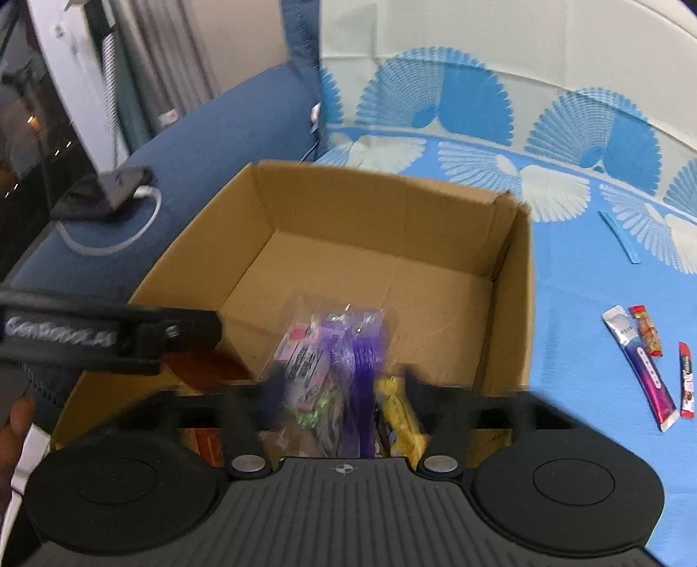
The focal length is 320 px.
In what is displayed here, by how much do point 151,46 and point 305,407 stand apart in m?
0.850

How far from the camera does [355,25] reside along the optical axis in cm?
40.4

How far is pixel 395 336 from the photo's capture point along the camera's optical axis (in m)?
0.292

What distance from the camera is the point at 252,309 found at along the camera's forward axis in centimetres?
32.7

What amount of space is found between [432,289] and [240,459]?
0.283 meters

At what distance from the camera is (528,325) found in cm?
17.2

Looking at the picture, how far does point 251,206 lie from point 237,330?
5.31 inches

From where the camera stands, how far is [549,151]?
429mm

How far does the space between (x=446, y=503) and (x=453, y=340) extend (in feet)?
0.812

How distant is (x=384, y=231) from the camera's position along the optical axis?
32.9 cm

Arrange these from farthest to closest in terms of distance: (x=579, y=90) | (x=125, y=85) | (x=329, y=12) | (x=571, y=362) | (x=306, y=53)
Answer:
(x=125, y=85) > (x=306, y=53) > (x=329, y=12) > (x=579, y=90) > (x=571, y=362)

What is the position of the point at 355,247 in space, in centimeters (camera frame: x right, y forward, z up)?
(1.1, 36.3, 5.0)

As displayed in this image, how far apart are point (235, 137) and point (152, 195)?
16.8cm

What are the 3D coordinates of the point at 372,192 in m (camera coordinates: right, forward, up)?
(0.025, 0.295, 0.094)

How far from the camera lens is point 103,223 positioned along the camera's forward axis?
0.257m

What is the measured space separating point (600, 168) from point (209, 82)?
3.298ft

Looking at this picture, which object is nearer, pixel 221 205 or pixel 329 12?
pixel 221 205

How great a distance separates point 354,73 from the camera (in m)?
0.462

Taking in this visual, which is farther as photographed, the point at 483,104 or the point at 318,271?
the point at 483,104

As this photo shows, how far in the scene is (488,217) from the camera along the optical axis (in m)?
0.258

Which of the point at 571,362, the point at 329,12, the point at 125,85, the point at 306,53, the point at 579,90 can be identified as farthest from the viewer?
the point at 125,85

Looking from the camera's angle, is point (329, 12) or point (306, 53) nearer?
point (329, 12)

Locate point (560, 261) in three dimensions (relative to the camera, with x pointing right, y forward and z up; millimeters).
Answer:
(271, 346, 39)
